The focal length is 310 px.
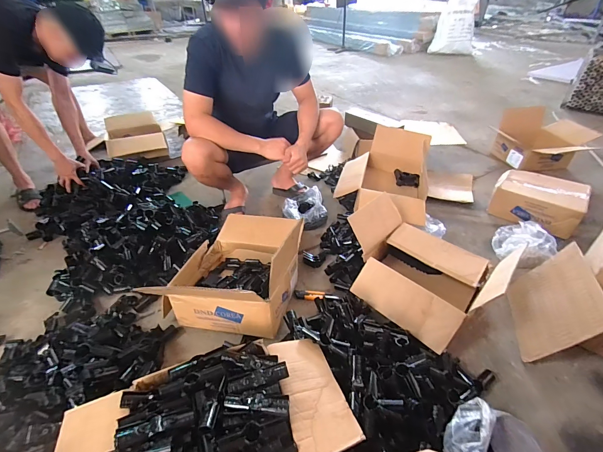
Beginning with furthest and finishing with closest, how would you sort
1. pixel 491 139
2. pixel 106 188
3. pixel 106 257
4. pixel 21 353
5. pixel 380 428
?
pixel 491 139
pixel 106 188
pixel 106 257
pixel 21 353
pixel 380 428

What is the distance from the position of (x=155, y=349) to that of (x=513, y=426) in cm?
88.0

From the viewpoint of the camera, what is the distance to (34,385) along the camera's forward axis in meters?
0.737

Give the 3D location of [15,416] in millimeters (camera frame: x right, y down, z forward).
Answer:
(-640, 425, 684)

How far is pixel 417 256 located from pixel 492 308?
11.29 inches

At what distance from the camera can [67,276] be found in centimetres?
106.2

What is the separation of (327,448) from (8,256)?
1.502 metres

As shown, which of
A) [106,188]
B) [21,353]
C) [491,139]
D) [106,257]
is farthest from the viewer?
[491,139]

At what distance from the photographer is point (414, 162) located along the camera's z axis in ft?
4.934

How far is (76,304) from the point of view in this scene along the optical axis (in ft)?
3.312

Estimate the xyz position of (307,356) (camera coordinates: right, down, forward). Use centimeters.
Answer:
(1.4, 32.3, 75.4)

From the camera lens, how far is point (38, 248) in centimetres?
128.4

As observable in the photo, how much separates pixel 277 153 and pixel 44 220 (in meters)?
1.087

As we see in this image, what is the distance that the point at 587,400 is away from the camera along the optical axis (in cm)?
78.9

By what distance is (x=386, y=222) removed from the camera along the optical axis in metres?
1.109

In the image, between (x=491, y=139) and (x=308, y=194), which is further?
(x=491, y=139)

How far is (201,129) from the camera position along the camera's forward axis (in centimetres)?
112.1

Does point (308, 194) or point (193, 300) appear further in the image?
point (308, 194)

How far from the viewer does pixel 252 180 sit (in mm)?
1770

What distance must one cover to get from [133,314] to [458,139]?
6.463 feet

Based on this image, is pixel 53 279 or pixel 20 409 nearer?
pixel 20 409

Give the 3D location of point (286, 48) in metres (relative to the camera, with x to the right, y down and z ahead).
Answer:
(-0.055, -0.677, 1.167)

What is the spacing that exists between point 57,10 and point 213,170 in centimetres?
97.9
